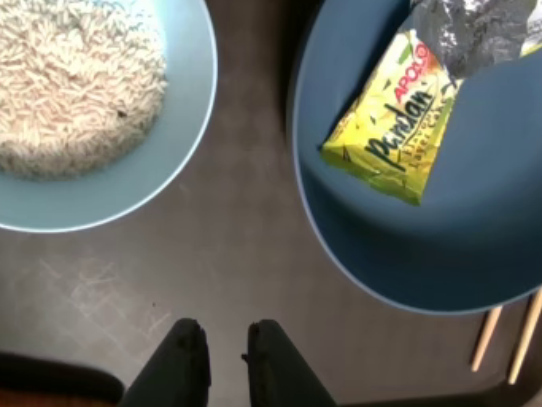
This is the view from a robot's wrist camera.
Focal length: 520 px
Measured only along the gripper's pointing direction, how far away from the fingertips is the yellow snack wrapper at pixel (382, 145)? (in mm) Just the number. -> 166
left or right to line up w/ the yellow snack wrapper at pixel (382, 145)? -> right
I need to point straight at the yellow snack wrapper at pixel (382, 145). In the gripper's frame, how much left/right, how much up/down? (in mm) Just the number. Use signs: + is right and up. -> [81, -34]
